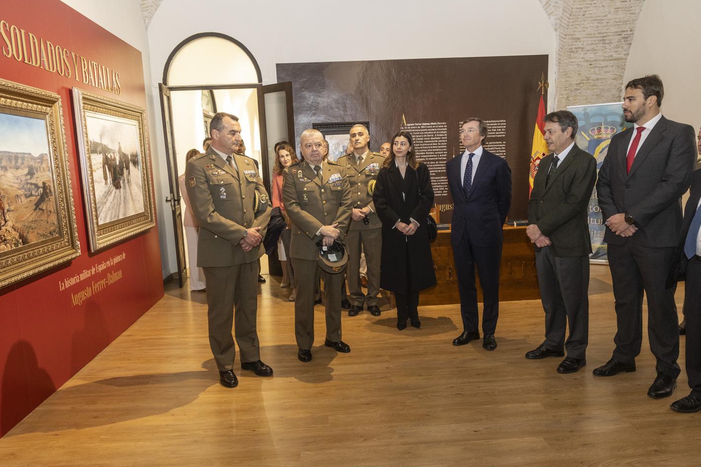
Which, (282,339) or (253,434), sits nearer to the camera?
(253,434)

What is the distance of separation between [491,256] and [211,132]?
2412 millimetres

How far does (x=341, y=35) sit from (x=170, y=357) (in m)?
4.98

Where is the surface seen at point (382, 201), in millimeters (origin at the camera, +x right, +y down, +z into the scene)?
(292, -294, 4608)

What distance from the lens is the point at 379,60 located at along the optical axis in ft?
23.4

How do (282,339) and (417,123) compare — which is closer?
(282,339)

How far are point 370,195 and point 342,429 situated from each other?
2.70 metres

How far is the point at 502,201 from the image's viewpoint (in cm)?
411

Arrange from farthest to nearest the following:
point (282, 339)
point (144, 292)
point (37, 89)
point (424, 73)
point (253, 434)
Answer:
point (424, 73) > point (144, 292) > point (282, 339) > point (37, 89) > point (253, 434)

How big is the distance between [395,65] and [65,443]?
19.9 feet

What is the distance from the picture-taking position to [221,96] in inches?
418

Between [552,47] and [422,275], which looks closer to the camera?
[422,275]

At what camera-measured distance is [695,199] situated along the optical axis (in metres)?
2.91

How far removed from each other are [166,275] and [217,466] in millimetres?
4859

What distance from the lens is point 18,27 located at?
3424 mm

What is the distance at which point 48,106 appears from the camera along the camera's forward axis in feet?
12.2

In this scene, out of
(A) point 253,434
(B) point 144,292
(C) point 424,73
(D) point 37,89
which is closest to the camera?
(A) point 253,434

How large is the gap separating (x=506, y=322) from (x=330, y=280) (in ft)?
6.37

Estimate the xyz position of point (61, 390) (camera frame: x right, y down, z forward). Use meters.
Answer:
(-2.15, 1.16, 3.68)

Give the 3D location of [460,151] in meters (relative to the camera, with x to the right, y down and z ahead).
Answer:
(1.61, -1.20, 7.35)

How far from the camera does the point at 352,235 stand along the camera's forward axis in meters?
5.21

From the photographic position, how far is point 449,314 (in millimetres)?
5181

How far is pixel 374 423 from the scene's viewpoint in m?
3.01
